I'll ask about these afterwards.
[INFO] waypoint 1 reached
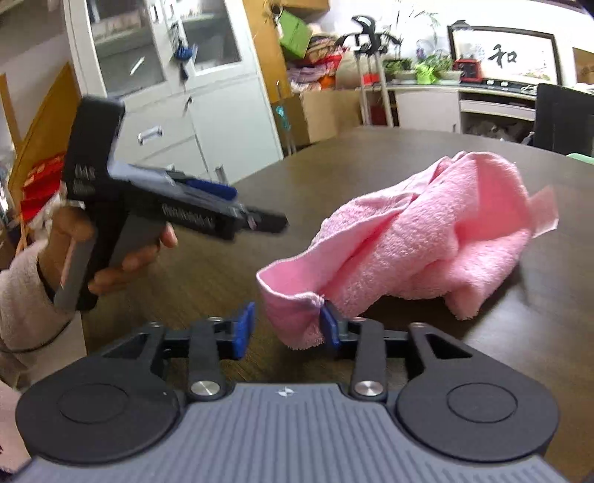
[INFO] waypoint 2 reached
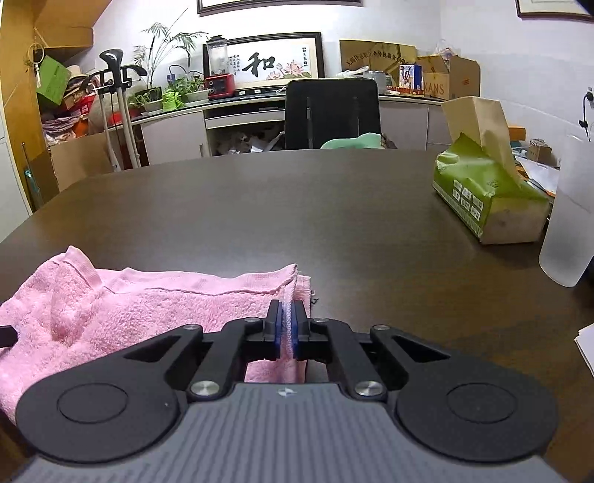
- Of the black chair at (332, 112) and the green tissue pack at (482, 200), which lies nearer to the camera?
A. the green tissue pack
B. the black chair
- A
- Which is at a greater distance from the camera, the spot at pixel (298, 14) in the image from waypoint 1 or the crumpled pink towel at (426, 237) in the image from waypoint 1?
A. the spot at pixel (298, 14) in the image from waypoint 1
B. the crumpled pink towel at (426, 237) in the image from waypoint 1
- A
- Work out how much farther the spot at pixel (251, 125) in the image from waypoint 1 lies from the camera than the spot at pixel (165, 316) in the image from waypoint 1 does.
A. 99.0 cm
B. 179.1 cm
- A
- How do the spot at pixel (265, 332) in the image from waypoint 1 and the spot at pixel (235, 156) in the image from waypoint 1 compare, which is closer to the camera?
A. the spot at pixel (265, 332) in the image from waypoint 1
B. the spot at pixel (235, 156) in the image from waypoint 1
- A
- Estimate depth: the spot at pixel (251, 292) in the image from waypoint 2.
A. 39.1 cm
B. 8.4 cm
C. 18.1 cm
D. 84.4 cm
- C
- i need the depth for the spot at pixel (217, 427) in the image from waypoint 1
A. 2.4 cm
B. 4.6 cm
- B
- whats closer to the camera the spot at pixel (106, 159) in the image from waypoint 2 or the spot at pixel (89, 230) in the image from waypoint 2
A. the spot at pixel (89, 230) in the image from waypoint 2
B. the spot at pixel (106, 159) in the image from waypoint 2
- A
